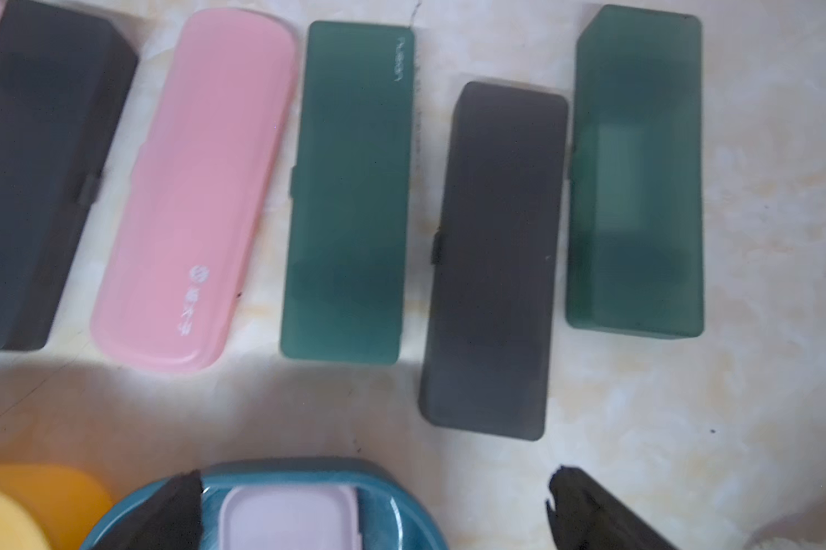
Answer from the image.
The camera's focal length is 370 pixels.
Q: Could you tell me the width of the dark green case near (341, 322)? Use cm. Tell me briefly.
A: It's about 7.2 cm across.
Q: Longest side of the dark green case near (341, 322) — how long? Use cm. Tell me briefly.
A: It measures roughly 20.1 cm.
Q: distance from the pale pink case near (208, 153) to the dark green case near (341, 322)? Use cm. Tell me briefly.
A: About 13.2 cm.
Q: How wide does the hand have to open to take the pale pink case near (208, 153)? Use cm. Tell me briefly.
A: Around 8.3 cm, I'd say.
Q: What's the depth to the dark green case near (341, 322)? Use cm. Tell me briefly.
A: It's 21.8 cm away.
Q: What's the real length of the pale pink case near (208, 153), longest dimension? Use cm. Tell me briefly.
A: 22.3 cm or so.
